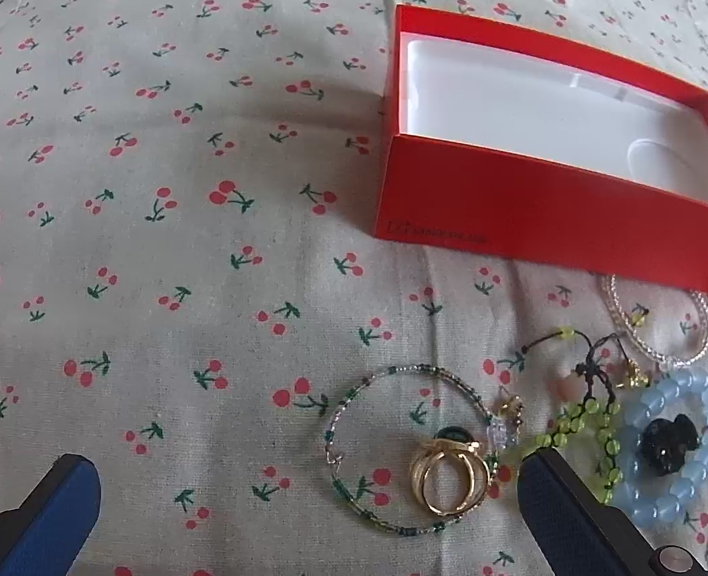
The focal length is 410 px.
Give an estimate of the distance between point (150, 445) and the cherry-print sheet at pixel (151, 270). Tell me briefly. approx 2.7 inches
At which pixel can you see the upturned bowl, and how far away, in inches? I don't see an upturned bowl.
